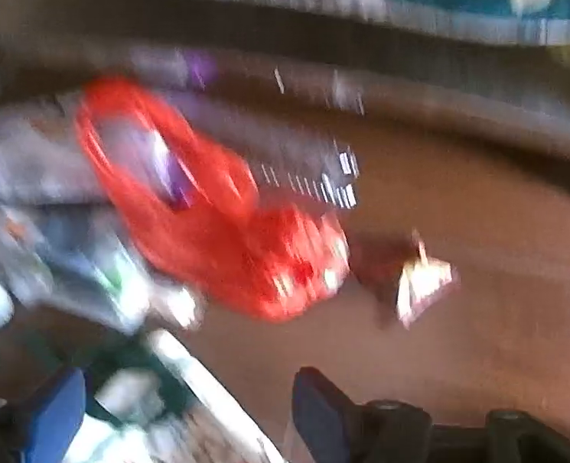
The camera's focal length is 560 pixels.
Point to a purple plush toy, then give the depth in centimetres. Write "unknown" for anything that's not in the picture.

unknown

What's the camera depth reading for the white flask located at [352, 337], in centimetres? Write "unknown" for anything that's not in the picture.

unknown

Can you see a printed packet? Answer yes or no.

Yes

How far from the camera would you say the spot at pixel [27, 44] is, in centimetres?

35.2 cm

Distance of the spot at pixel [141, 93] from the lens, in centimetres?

32.8 cm

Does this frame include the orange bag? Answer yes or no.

Yes

